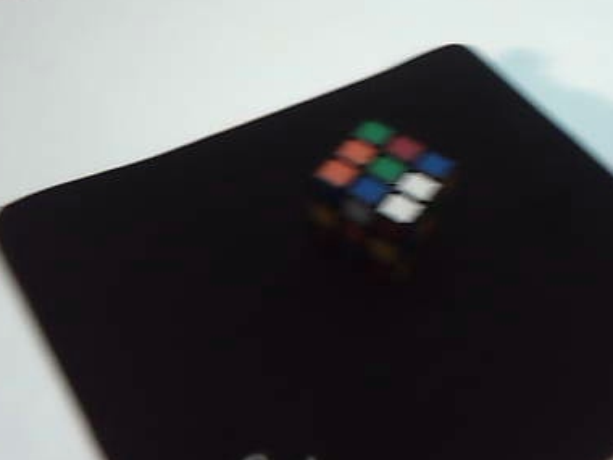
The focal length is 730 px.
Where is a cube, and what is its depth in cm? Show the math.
Position in the image: (379, 188)
Endpoints: (347, 247), (409, 136)
Size in the image = √((409 − 347)² + (247 − 136)²) = 127 px
True size ≈ 7.1 cm
Distance from the camera = focal length × true size / size in the image = 730 × 7.1 / 127 = 40.8 cm
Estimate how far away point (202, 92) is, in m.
0.496
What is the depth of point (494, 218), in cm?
45.5
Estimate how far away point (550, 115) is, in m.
0.529
